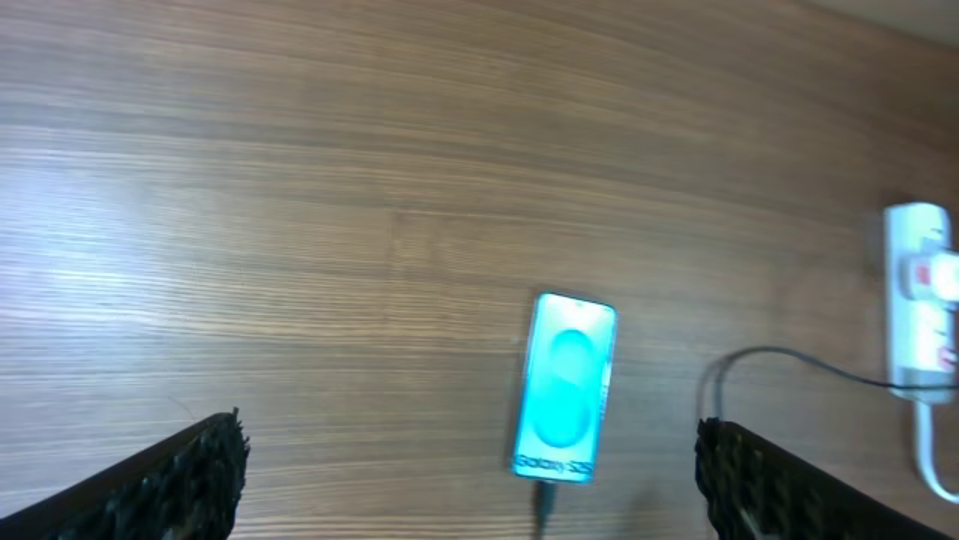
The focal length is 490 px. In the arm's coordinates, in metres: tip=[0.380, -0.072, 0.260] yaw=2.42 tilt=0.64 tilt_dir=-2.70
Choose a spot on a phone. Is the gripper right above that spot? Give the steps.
Phone: pixel (574, 321)
Where the gripper would land: (373, 360)
Error right in the image ≈ 0.160 m
Error up in the image ≈ 0.030 m
Image right, in the arm's axes = (cos(yaw), sin(yaw)) = (cos(2.42), sin(2.42)) = (-0.751, 0.661)
Image up, in the arm's axes = (-sin(yaw), cos(yaw)) = (-0.661, -0.751)
Move = error right × image right + error up × image up = 0.160 × (-0.751, 0.661) + 0.030 × (-0.661, -0.751) = (-0.140, 0.083) m
Goal = tip + move = (0.380, -0.072) + (-0.140, 0.083) = (0.240, 0.011) m
Length of the move = √((-0.140)² + 0.083²) = 0.163 m
Lined up (within 0.02 m)? 0.163 ≥ 0.02, so no
